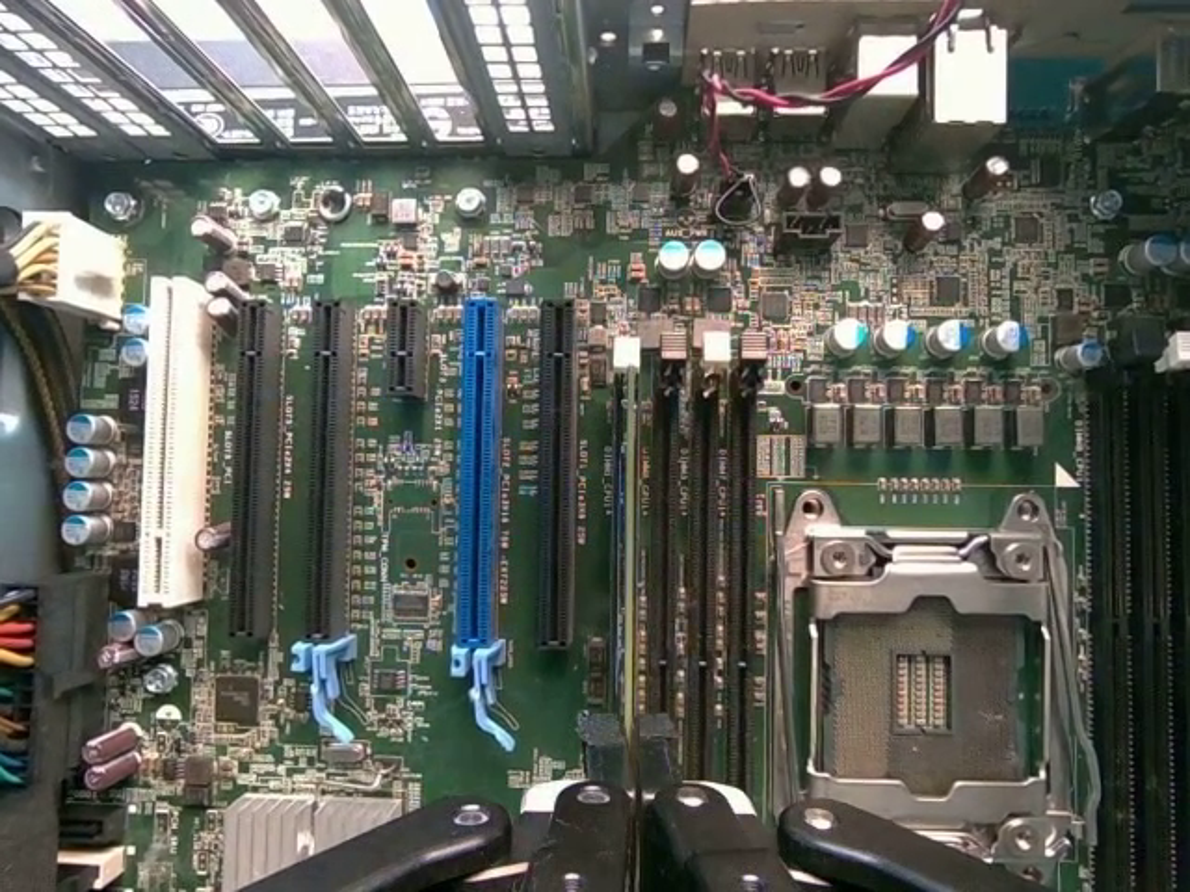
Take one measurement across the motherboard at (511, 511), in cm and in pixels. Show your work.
Real span ≈ 27.1 cm
Edges: (80, 511), (1086, 511)
Apparent span = 1086 - 80 = 1006 px
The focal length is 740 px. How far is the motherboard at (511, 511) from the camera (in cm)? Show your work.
Distance from the camera = focal length × real span / apparent span = 740 × 27.1 / 1006 = 19.9 cm
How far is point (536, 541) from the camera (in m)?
0.198
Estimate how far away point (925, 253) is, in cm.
19.7
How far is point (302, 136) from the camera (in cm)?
19.5
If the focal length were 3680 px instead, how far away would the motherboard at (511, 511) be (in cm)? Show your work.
Distance from the camera = focal length × real span / apparent span = 3680 × 27.1 / 1006 = 99.1 cm
